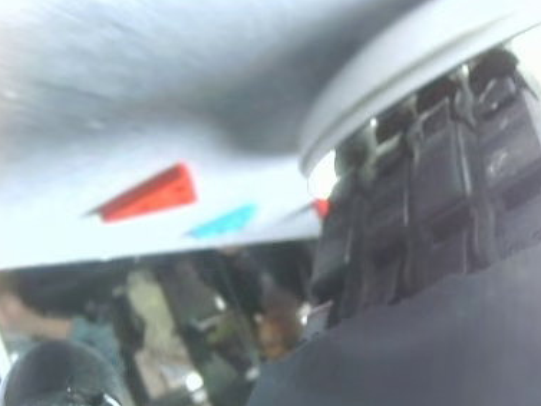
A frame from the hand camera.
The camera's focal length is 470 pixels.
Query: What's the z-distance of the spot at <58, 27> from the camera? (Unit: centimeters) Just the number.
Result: 13
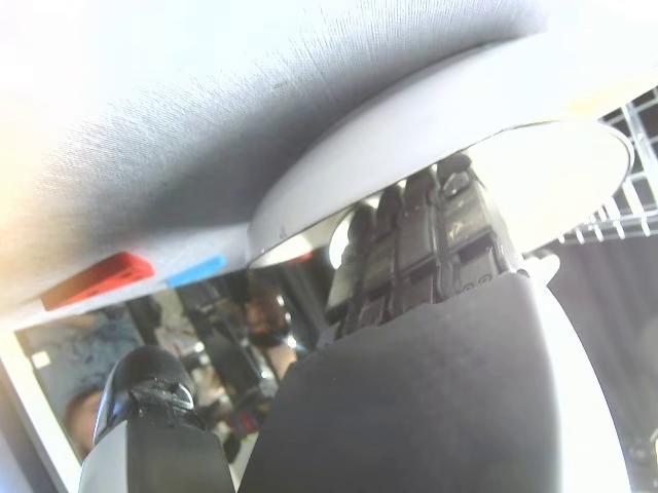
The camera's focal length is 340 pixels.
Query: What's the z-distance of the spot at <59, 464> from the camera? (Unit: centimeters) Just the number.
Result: 39
